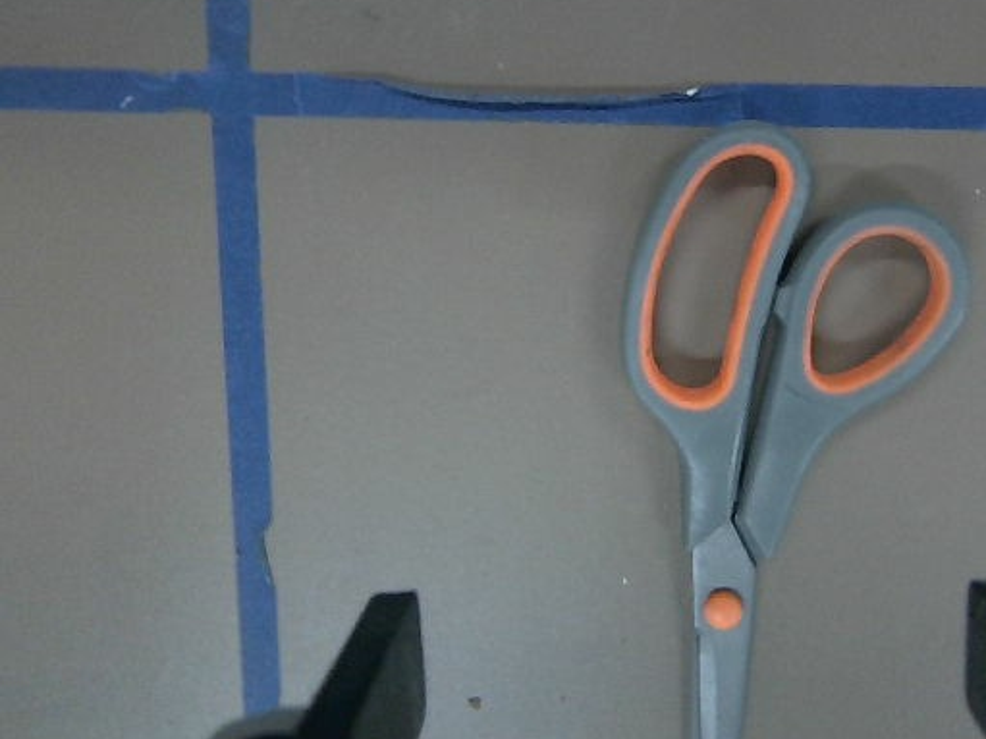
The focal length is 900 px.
Going 3.8in along the direction the fingers point: short of the scissors still? Yes or no?

No

how much do we translate the arm in the plane normal to the approach direction to target the scissors
In inches, please. Number only. Positive means right and up.

0.7, 0.4

